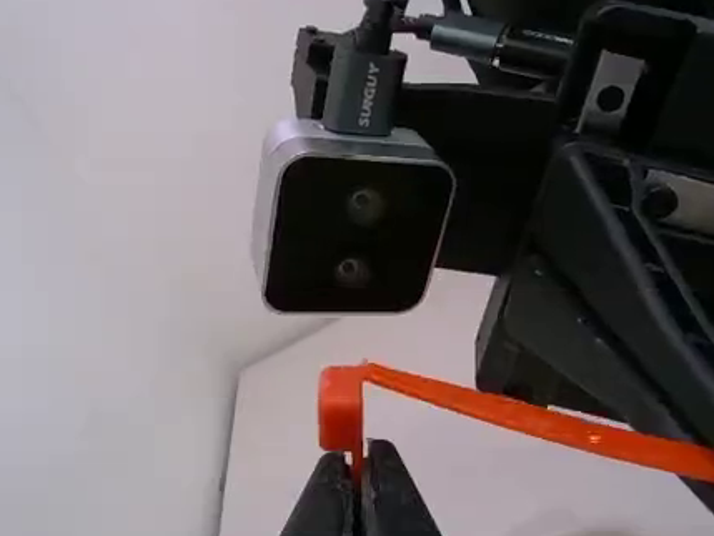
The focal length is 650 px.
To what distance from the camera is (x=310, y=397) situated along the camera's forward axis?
88.0 centimetres

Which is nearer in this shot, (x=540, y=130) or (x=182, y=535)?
(x=540, y=130)

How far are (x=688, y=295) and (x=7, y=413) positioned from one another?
23.75 inches

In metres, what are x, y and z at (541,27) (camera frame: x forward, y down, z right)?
(0.205, -0.077, 0.059)

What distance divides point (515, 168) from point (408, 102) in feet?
0.105

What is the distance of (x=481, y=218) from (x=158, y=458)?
670mm

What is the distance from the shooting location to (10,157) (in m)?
0.785

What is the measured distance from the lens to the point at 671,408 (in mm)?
103

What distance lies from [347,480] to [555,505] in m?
0.526

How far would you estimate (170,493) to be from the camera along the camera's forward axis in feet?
2.398

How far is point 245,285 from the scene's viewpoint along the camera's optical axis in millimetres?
996

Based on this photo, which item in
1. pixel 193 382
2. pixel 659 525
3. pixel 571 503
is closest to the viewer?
pixel 659 525

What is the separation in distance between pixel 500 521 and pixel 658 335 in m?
0.508

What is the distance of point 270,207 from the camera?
142 mm

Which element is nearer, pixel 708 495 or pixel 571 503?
pixel 708 495

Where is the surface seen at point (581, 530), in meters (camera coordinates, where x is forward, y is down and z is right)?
(0.480, 0.191, 0.164)

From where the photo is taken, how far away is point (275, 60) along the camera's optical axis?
0.869 m

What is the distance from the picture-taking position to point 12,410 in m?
0.582

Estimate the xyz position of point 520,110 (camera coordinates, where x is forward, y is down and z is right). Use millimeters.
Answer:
(157, -38, 40)

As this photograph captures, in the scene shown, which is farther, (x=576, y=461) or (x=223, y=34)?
(x=223, y=34)

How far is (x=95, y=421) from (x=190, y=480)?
0.154 m

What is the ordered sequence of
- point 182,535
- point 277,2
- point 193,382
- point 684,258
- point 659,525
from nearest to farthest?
point 684,258 → point 659,525 → point 182,535 → point 277,2 → point 193,382

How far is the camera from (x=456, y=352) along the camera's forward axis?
797mm
